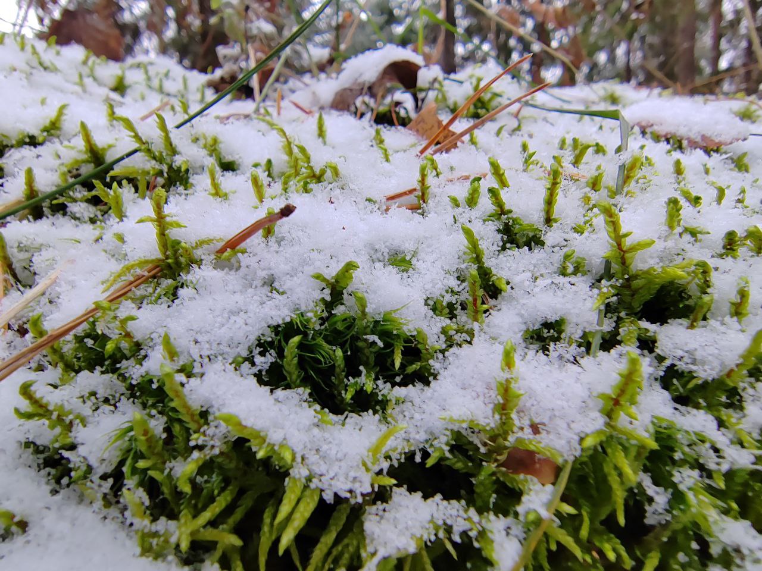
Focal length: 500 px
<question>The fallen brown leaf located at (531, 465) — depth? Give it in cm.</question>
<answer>approx. 8 centimetres</answer>
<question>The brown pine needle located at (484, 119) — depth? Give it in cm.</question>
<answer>approx. 13 centimetres</answer>
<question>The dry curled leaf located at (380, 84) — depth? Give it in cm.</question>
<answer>approx. 17 centimetres</answer>
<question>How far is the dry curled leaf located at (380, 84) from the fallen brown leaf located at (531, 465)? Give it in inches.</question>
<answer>approx. 5 inches</answer>
